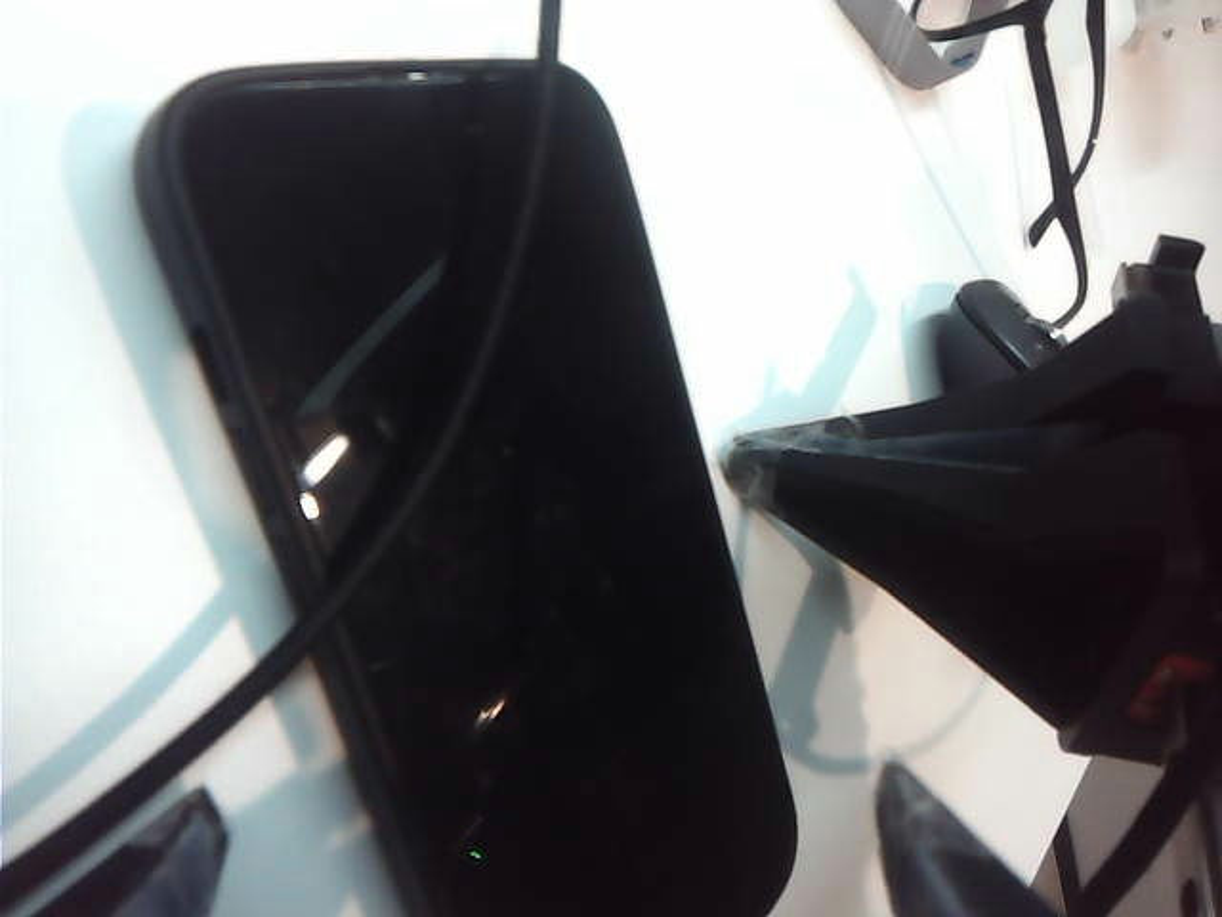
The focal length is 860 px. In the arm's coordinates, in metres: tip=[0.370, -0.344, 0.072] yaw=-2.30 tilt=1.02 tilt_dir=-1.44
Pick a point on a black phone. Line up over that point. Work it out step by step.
Black phone: pixel (541, 673)
Going straight down, the gripper lands at: (386, 771)
Gap right in the image ≈ 0.025 m
Gap up in the image ≈ 0.012 m
Image right, in the arm's axes = (cos(yaw), sin(yaw)) = (cos(-2.30), sin(-2.30)) = (-0.666, -0.746)
Image up, in the arm's axes = (-sin(yaw), cos(yaw)) = (0.746, -0.666)
Move = gap right * image right + gap up * image up = 0.025 * (-0.666, -0.746) + 0.012 * (0.746, -0.666) = (-0.008, -0.027) m
Goal = tip + move = (0.370, -0.344) + (-0.008, -0.027) = (0.362, -0.371) m
Distance to move = sqrt((-0.008)^2 + (-0.027)^2) = 0.028 m
Lined up to begin with (within 0.02 m)? 0.028 >= 0.02, so no
